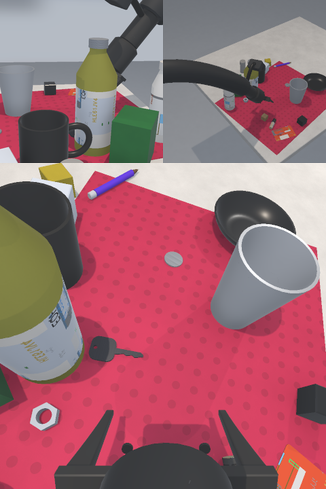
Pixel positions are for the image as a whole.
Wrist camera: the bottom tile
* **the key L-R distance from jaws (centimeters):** left by 6
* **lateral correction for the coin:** right
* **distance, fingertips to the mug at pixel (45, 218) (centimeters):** 23
